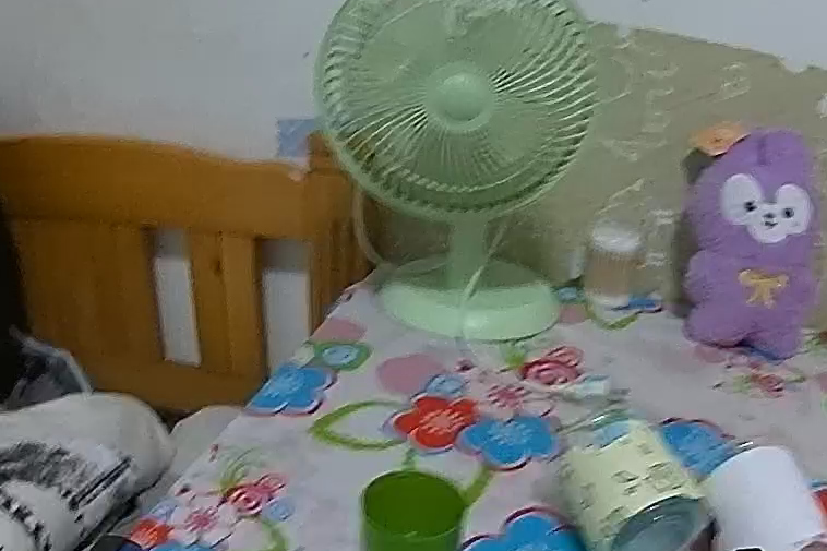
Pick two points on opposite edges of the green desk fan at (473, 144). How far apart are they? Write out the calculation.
Real span: about 20.0 cm
Opposite edges: (319, 117), (570, 161)
Apparent span = sqrt((570 - 319)^2 + (161 - 117)^2) = 255 px
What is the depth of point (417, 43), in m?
0.454
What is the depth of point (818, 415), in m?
0.503
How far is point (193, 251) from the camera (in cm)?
78.5
